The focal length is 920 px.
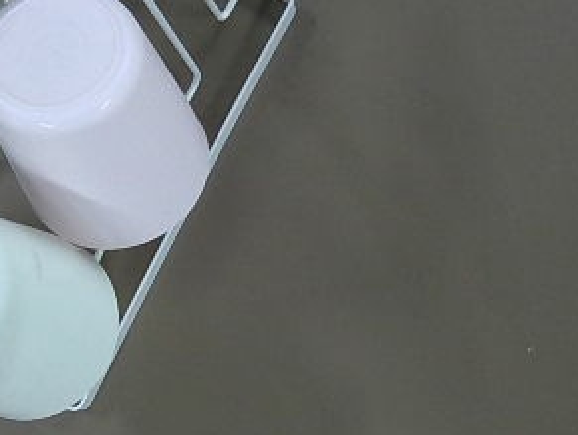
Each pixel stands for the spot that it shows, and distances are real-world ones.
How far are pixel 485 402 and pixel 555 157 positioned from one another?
121 mm

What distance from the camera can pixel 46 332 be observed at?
313 mm

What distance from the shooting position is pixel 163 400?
43.9 cm

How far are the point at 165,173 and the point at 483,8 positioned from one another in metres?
0.204

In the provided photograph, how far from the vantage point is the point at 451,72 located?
45.9 cm

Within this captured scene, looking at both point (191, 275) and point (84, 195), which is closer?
point (84, 195)

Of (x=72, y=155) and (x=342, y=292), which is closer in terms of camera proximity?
(x=72, y=155)

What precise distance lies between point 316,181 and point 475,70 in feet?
0.309

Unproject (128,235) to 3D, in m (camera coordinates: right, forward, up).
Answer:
(-0.062, 0.356, -0.007)

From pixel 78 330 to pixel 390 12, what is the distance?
0.765 ft

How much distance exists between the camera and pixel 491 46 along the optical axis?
460mm

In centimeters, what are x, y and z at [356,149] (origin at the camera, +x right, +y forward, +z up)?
(3.3, 45.5, 3.3)

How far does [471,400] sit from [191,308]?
0.140m

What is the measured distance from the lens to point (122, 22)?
306 mm

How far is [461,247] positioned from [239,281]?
4.24 inches

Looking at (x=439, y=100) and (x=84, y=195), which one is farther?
(x=439, y=100)

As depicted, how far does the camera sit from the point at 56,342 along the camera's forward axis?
0.319 m

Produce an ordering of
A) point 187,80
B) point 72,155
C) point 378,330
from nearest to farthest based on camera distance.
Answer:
point 72,155 < point 378,330 < point 187,80

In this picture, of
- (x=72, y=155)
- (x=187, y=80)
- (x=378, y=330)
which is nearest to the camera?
(x=72, y=155)

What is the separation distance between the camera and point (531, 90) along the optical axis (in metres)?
0.455

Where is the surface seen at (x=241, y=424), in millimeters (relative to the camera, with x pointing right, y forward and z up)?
(-23, 434, -98)

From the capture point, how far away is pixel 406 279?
0.442 m

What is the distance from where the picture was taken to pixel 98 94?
299 millimetres
